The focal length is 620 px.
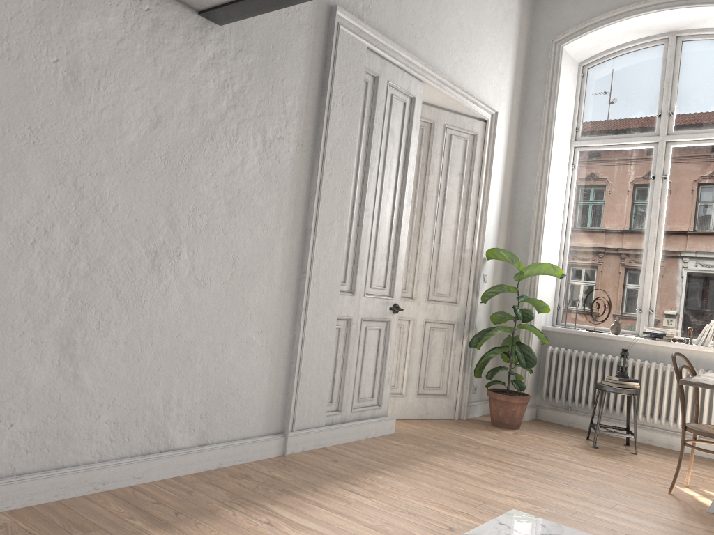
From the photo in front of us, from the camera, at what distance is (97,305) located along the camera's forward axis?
9.61 ft

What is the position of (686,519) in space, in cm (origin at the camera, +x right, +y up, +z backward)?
(190, -142, -356)

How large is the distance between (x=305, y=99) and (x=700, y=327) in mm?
4192

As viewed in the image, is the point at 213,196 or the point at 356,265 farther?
the point at 356,265

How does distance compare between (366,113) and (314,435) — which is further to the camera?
(366,113)

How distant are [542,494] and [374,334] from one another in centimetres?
166

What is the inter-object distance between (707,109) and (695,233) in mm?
1175

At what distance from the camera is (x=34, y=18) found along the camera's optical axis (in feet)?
8.59

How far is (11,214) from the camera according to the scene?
260cm

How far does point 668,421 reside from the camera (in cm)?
541

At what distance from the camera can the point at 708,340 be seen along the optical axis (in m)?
5.41

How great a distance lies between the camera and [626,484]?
416 centimetres

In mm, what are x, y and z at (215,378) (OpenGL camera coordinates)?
(-805, -601, -3507)

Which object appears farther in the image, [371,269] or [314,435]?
[371,269]

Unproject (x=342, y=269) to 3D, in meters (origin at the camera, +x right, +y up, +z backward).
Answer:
(-0.10, 0.03, -4.31)

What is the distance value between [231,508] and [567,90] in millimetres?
5295

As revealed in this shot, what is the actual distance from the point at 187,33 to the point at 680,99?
4832 millimetres

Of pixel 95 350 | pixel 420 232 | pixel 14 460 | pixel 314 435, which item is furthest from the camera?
pixel 420 232

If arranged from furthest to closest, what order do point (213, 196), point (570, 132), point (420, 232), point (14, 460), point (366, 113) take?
point (570, 132), point (420, 232), point (366, 113), point (213, 196), point (14, 460)

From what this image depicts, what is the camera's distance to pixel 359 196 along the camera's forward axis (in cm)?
447

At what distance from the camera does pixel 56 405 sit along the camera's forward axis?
9.22 feet

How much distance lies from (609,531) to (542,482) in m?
0.78

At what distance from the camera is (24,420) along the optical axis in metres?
2.70
